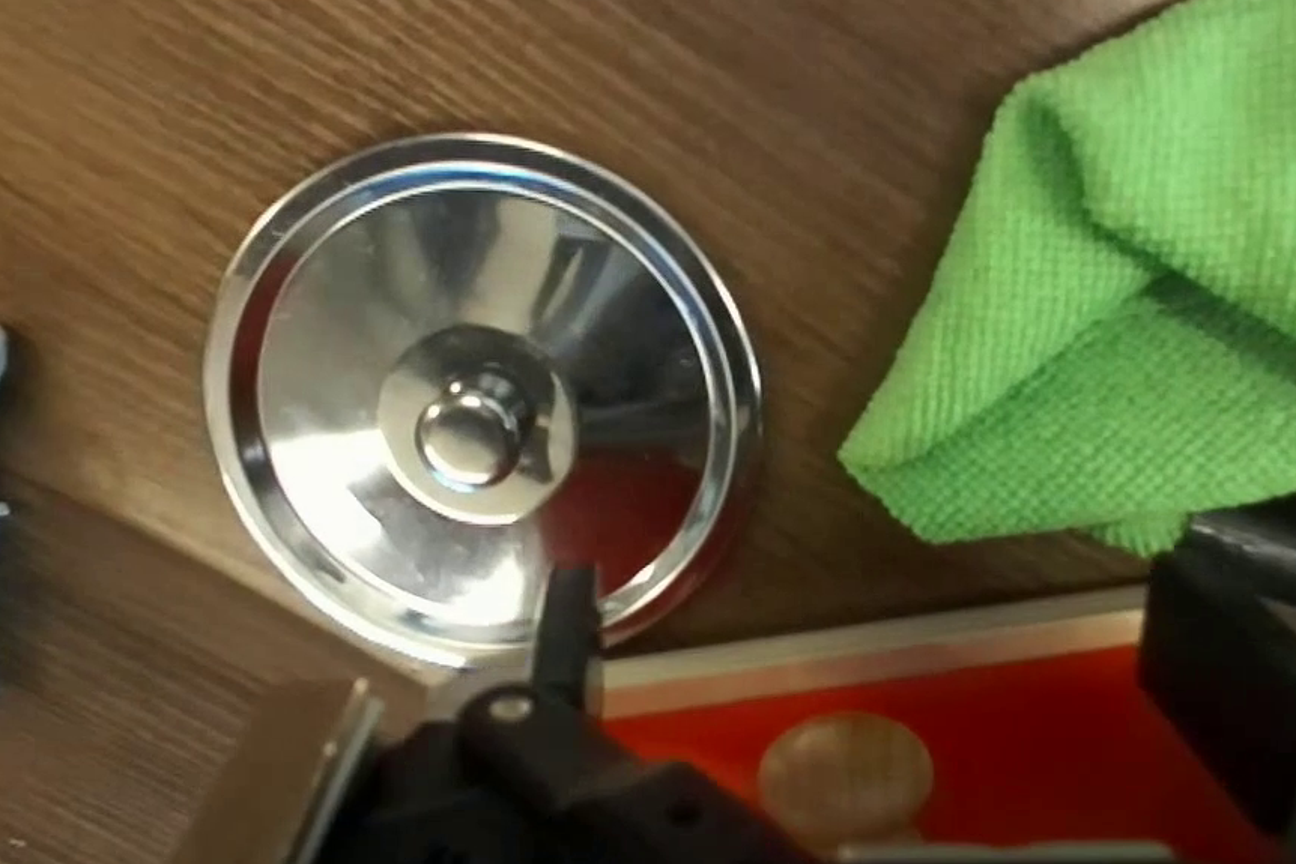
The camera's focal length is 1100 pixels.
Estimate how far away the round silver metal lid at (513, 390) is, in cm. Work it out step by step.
Physical size ≈ 10.0 cm
Edges: (211, 438), (751, 353)
Size in the image = √((751 - 211)² + (438 - 353)²) = 547 px
Depth = focal length · physical size / size in the image = 1100 · 10.0 / 547 = 20.1 cm
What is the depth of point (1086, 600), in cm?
20.3
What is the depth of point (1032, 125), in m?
0.164
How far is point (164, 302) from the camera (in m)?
0.195
